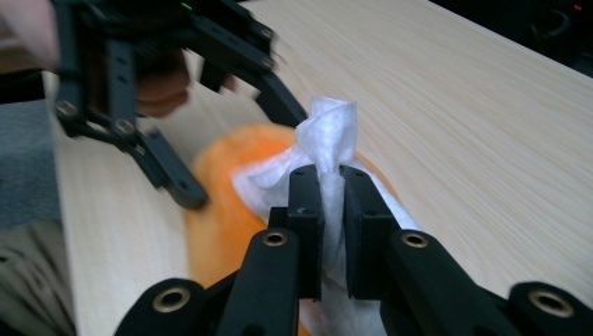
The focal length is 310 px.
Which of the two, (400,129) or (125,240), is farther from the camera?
(400,129)

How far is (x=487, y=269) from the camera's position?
217mm

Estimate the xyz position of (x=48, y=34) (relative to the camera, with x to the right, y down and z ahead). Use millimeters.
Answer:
(-124, -67, 151)

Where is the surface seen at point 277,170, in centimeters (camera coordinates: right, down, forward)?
(-0.7, 0.1, 11.1)

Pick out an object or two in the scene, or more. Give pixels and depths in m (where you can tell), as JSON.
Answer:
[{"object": "toy", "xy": [216, 189], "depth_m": 0.123}, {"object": "bunched white tissue", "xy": [329, 132]}]

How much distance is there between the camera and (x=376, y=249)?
73 millimetres

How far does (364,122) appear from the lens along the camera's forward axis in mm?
318

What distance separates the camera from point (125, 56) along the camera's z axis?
14.4cm

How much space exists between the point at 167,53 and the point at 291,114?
0.085 metres

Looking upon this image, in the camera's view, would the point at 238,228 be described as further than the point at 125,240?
No

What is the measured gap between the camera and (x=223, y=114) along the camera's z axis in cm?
31.9

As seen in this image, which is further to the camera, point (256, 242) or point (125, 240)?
point (125, 240)

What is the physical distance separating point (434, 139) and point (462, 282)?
0.911 feet

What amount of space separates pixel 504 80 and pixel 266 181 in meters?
0.403

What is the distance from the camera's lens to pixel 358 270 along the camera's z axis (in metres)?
0.075

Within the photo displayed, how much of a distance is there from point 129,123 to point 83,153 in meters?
0.187

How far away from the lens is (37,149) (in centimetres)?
117.5

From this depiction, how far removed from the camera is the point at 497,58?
0.418m
